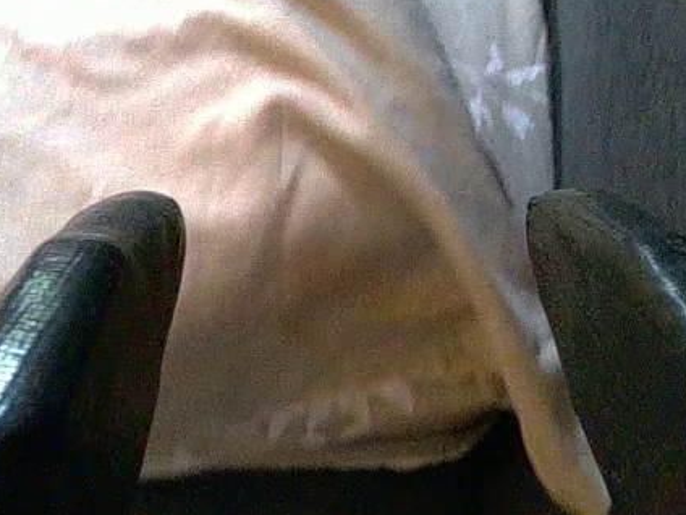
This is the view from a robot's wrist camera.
**From the camera, how far is the spot at pixel (x=623, y=509)? Answer in a sentence.**
The distance between the lens and the spot at pixel (x=623, y=509) is 7.9 cm.

**In this picture, how far from the camera is the spot at pixel (x=607, y=379)? Answer in a sentence.**
The z-distance from the camera to the spot at pixel (x=607, y=379) is 8.0 cm.

**How far is the spot at pixel (x=607, y=379) from the spot at pixel (x=251, y=187)? Answer in a sentence.**
The spot at pixel (x=607, y=379) and the spot at pixel (x=251, y=187) sit about 15.0 cm from each other.

**I'd like the distance from the camera to the spot at pixel (x=398, y=148). Answer in a sentence.**
Measured from the camera, the spot at pixel (x=398, y=148) is 20.3 cm away.

**So how far away from us is the spot at pixel (x=623, y=412) in this picture? Answer in a sentence.**
The range from the camera to the spot at pixel (x=623, y=412) is 7.6 cm.

**Quick one: depth of the spot at pixel (x=170, y=298)? Answer in a sentence.**
From where the picture was taken, the spot at pixel (x=170, y=298) is about 9.7 cm away.

